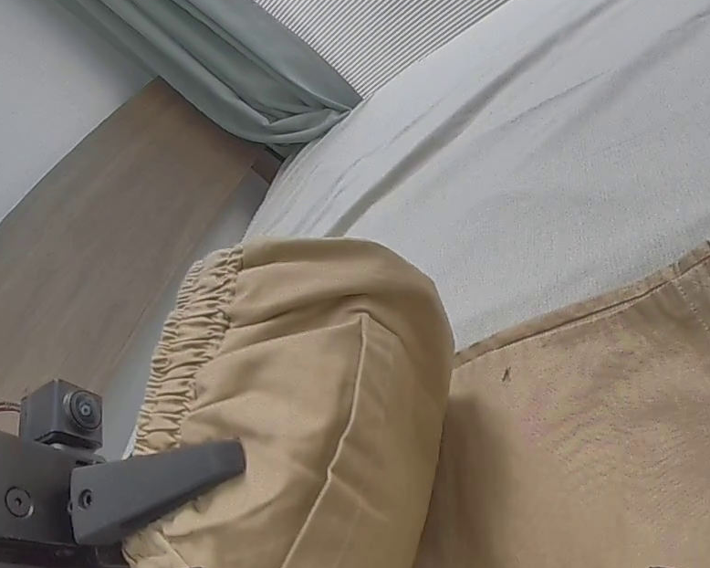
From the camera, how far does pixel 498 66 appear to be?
671mm

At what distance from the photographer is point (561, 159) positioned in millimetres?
392

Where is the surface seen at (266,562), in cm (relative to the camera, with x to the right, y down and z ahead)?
(-3.1, 8.8, 13.6)

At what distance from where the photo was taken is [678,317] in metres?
0.212

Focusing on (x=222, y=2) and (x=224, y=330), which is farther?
(x=222, y=2)

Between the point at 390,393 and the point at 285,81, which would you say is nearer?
the point at 390,393

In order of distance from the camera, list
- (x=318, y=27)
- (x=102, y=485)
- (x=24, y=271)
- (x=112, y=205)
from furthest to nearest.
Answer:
(x=318, y=27) → (x=112, y=205) → (x=24, y=271) → (x=102, y=485)

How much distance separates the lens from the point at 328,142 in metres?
1.231

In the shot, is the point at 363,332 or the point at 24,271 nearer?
the point at 363,332

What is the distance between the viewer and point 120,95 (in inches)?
50.36

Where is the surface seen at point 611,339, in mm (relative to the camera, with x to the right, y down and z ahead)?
(143, 29, 239)

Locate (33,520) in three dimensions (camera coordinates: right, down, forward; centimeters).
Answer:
(-11.9, 8.0, 14.2)

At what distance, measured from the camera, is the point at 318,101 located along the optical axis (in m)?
1.347

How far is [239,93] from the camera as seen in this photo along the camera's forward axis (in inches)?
51.87

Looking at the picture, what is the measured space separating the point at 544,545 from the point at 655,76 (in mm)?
404

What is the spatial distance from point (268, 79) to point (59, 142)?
1.905 ft

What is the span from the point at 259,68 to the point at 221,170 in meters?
0.305

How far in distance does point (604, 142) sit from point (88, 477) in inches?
16.34

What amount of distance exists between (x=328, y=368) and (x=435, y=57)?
3.483 ft

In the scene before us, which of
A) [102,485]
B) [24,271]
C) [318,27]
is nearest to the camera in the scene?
[102,485]

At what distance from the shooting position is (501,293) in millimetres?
340

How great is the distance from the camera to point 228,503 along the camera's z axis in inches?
5.72

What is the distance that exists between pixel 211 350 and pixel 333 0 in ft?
4.318
